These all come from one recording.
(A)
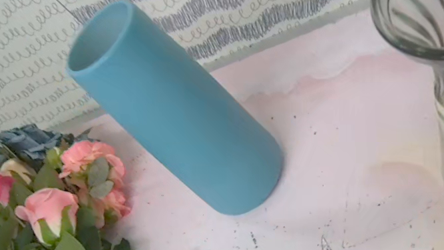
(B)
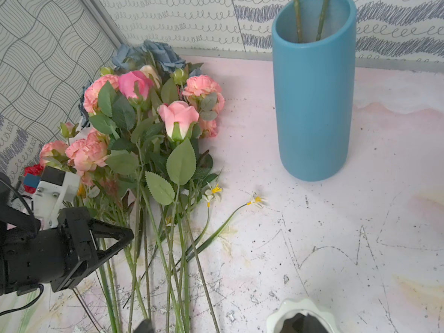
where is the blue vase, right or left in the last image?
right
